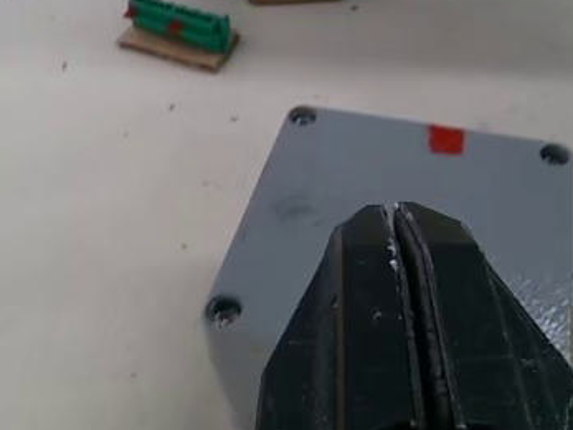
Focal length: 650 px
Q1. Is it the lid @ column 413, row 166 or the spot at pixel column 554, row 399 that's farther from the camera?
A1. lid @ column 413, row 166

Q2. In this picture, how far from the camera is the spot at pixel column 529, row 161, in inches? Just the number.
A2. 6.4

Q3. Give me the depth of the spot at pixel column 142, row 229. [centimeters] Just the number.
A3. 22.2

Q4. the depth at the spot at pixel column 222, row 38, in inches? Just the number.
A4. 10.8

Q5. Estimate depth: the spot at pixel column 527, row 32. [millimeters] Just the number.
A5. 287

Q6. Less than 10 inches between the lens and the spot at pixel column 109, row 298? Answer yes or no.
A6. Yes.

